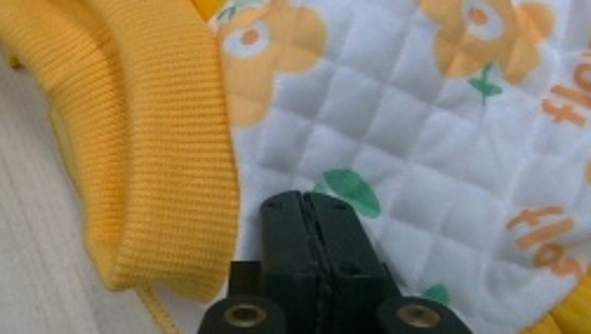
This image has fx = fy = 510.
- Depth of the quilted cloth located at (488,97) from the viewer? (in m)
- It's roughly 0.104m from the lens.
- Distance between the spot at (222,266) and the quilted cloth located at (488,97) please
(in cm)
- ~6.1cm
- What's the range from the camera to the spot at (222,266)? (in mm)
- That's 91mm.
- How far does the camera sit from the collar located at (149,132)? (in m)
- It's roughly 0.088m from the lens.
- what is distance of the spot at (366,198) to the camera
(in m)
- It's roughly 0.097m from the lens.
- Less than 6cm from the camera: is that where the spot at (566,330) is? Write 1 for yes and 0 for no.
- 0
